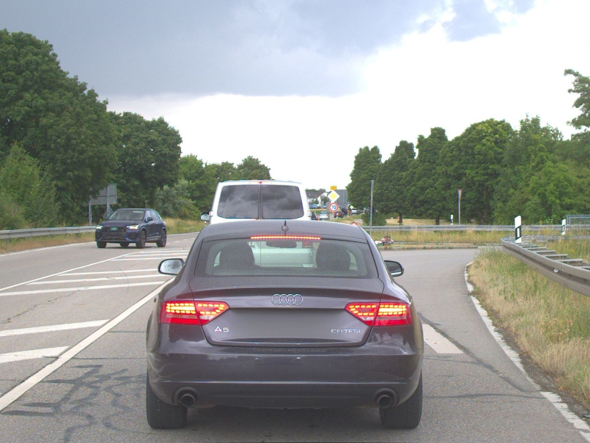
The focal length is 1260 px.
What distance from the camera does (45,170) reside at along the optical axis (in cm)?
6054

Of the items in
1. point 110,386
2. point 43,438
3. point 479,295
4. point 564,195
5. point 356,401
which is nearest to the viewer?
point 356,401

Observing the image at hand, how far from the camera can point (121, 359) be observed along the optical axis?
12.5 metres

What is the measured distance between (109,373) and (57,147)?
2497 inches

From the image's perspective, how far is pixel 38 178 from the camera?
6007 centimetres

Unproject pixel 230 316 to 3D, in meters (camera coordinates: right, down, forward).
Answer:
(-0.38, 0.56, 7.53)

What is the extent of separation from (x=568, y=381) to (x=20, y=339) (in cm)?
647

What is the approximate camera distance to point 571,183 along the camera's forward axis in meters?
72.0

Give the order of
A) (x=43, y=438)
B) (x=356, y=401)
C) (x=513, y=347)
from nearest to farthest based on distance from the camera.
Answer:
(x=356, y=401) → (x=43, y=438) → (x=513, y=347)

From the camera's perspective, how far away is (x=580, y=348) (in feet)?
38.4

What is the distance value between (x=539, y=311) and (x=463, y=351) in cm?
273

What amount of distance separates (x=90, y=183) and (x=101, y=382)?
6540 centimetres

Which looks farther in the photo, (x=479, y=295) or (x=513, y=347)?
(x=479, y=295)

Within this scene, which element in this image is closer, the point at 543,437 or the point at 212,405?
the point at 212,405

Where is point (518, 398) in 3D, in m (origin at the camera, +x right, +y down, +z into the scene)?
(1.78, 1.40, 10.05)

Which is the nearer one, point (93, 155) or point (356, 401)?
point (356, 401)

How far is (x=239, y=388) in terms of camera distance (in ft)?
24.5

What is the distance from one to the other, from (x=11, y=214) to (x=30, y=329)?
125ft

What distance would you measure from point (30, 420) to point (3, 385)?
5.88 ft

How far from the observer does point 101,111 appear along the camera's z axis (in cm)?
7383

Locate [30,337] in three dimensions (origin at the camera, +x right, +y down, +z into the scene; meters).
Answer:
(-3.02, 1.31, 14.44)

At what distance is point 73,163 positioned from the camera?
7196cm

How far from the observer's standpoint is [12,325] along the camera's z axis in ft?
52.0
